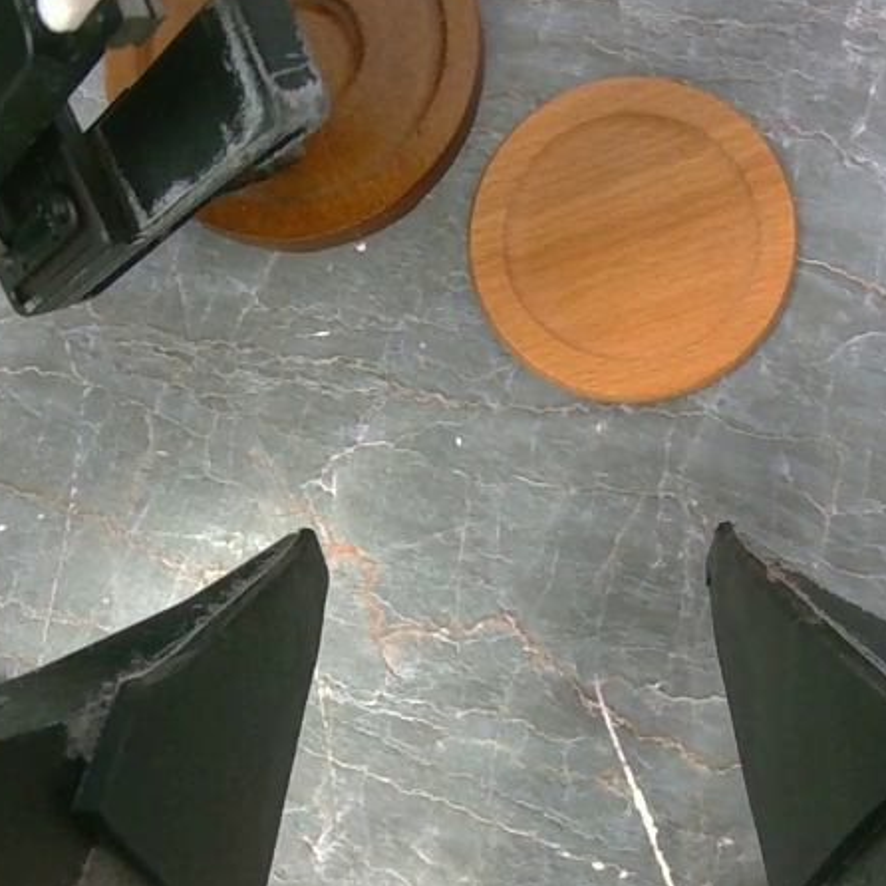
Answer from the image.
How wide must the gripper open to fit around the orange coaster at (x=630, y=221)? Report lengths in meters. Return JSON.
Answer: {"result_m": 0.087}
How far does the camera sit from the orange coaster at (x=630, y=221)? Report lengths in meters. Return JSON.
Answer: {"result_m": 0.236}
